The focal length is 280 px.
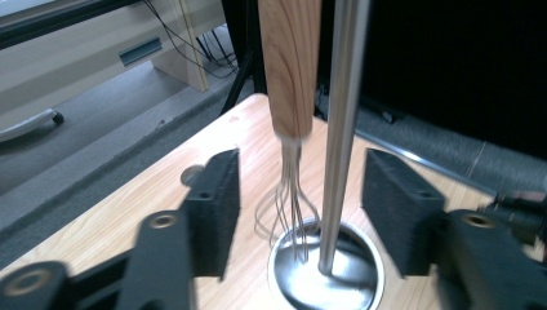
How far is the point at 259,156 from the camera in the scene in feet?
1.656

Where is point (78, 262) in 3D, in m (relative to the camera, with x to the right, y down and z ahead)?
(-0.277, 0.152, 0.392)

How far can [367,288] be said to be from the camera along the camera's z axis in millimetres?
337

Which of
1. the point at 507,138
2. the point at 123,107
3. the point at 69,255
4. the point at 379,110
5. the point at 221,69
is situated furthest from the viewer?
the point at 221,69

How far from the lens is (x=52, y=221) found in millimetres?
1154

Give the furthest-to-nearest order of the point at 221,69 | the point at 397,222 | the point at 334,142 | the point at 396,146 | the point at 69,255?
1. the point at 221,69
2. the point at 396,146
3. the point at 69,255
4. the point at 334,142
5. the point at 397,222

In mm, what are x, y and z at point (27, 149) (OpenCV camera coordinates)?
(-1278, -30, 1440)

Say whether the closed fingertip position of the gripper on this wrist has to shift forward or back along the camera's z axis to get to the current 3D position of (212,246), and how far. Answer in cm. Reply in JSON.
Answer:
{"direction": "back", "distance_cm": 4.0}

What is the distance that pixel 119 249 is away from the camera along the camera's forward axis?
0.400m

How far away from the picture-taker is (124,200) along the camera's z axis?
45.9 centimetres

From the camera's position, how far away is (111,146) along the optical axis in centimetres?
141.0

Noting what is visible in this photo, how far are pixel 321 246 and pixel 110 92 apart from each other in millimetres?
1869

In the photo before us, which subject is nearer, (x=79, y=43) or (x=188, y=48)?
(x=79, y=43)

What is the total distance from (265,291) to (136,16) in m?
1.298

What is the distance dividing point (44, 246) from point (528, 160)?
1606 mm

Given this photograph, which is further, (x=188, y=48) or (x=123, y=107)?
(x=123, y=107)

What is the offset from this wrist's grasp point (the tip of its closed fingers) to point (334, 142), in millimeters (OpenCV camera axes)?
(31, -16, 76)

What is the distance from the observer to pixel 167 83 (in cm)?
176.7

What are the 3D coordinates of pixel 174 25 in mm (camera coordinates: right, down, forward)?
(-483, -631, 1355)

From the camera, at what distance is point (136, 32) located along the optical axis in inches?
48.94

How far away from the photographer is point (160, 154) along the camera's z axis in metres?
1.368

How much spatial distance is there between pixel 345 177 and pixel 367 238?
0.203 m

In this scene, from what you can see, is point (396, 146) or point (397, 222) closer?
point (397, 222)

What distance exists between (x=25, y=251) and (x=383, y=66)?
1612 mm

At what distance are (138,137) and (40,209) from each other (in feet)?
1.669

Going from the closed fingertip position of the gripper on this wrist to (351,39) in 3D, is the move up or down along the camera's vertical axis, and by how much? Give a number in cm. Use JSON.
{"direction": "up", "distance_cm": 6.4}

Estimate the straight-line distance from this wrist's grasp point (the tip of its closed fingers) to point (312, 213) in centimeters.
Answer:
31.9
